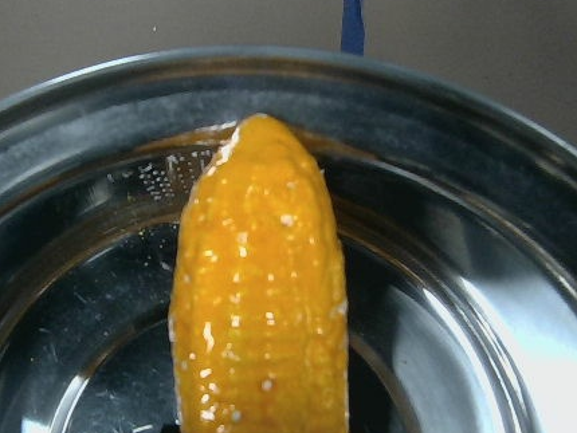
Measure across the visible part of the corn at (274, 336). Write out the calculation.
Actual size ≈ 4.2 cm
Opposite edges: (171, 339), (348, 335)
Size in the image = √((348 - 171)² + (339 - 335)²) = 177 px
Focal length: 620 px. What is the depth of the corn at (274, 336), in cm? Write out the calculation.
Depth = focal length · actual size / size in the image = 620 · 4.2 / 177 = 14.7 cm
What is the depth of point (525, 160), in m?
0.16
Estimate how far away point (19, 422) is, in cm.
21.1
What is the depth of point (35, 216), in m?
0.18
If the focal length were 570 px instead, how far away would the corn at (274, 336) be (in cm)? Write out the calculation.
Depth = focal length · actual size / size in the image = 570 · 4.2 / 177 = 13.5 cm
